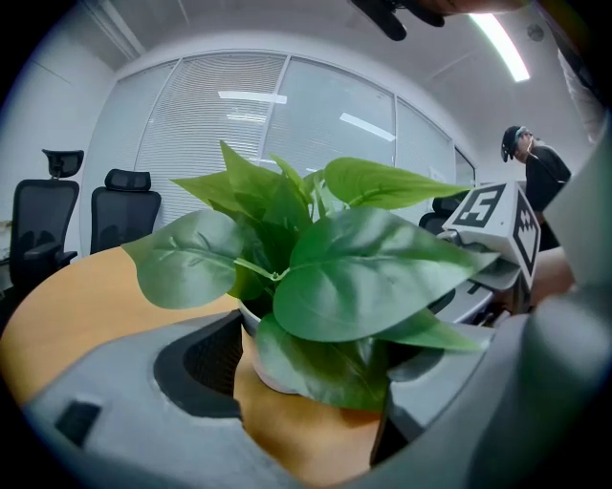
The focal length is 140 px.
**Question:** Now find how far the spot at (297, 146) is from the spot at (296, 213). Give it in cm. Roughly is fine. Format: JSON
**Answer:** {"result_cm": 106}

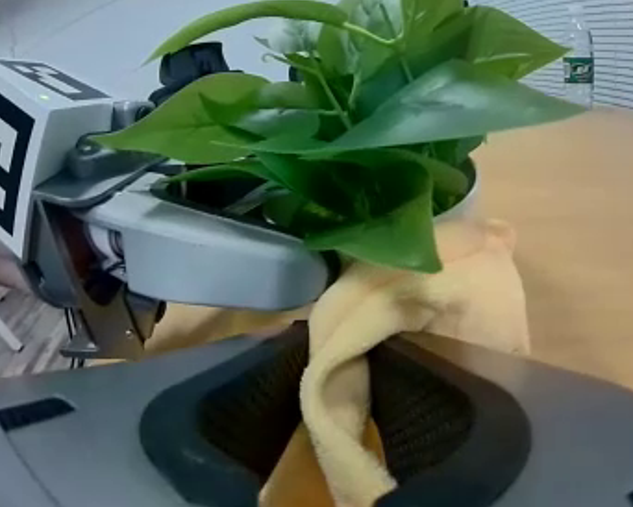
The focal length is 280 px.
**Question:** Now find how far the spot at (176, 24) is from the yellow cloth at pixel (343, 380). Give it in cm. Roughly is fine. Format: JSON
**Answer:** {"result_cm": 303}

